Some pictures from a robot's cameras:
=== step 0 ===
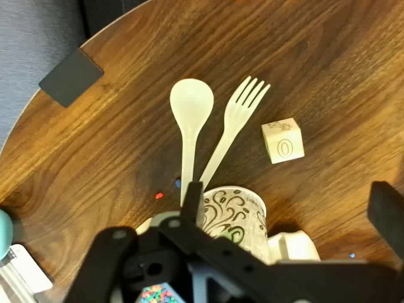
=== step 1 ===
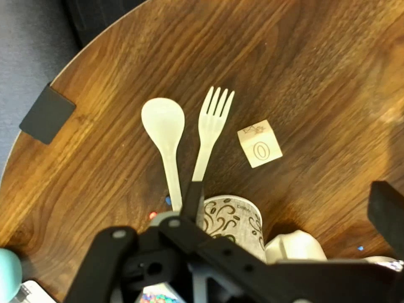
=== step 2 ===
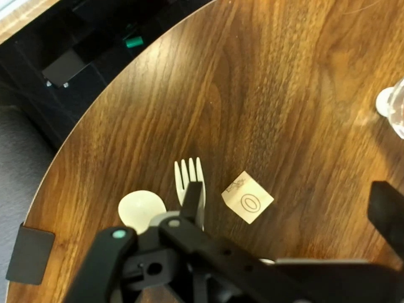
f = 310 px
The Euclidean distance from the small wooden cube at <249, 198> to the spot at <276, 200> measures 1.9 in.
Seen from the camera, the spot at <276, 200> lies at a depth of 11.4 in.
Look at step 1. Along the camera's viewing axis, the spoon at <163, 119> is 11.0 in out.
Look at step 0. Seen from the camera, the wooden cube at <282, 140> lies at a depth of 10.5 in.
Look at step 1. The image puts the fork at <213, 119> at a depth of 11.1 in.
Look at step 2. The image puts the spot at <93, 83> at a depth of 42.0 in.
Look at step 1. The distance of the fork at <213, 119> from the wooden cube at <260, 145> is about 1.9 in.
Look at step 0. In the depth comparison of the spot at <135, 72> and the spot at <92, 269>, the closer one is the spot at <92, 269>.
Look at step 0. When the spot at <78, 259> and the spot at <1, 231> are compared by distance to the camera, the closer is the spot at <1, 231>.
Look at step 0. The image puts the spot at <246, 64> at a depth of 10.2 in.
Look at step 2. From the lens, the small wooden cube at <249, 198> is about 10.0 in away.
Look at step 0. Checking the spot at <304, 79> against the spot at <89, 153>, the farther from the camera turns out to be the spot at <89, 153>.
